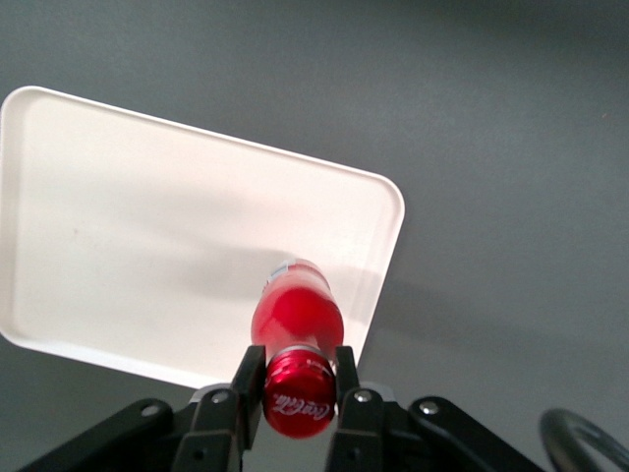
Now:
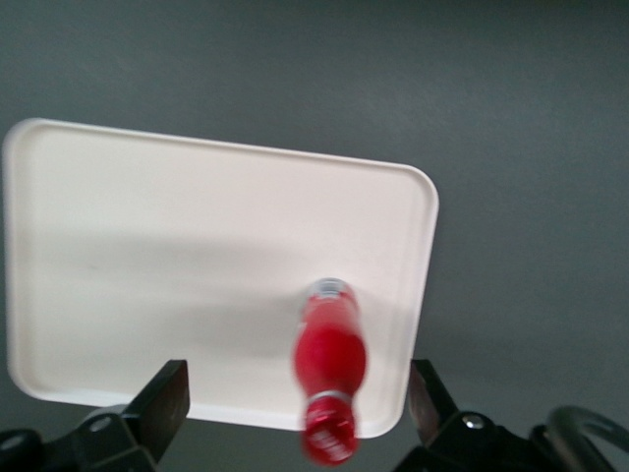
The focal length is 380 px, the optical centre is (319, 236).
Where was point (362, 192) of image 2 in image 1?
[335, 194]
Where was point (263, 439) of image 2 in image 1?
hidden
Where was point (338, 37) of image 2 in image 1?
[331, 44]
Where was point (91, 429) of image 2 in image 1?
on the gripper
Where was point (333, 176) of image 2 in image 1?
[310, 176]
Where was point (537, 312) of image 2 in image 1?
[481, 322]
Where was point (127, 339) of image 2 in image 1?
[103, 301]
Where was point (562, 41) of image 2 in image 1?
[542, 77]
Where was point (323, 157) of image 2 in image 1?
[303, 157]
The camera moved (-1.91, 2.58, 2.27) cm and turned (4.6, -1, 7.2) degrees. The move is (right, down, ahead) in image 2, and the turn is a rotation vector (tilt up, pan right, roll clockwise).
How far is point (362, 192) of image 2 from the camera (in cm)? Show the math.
Match in image 1: (335, 194)
Lens distortion: small
Without the rotation = (335, 194) rotated by (-4.6, 1, -7.2) degrees = (338, 222)
Disparity in y = 222 − 192 = 30 px
Pixels from centre = 222 − 236 = -14 px
Depth = (focal length × move down − pixels from centre × move ahead) / disparity = (380 × 2.58 − (-14) × 2.27) / 30 = (980.4 − (-31.78)) / 30 = 1012.18 / 30 = 33.7 cm
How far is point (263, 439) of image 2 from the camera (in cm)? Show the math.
Match in image 1: hidden, so can't triangulate
Estimated depth ≈ 37.3 cm
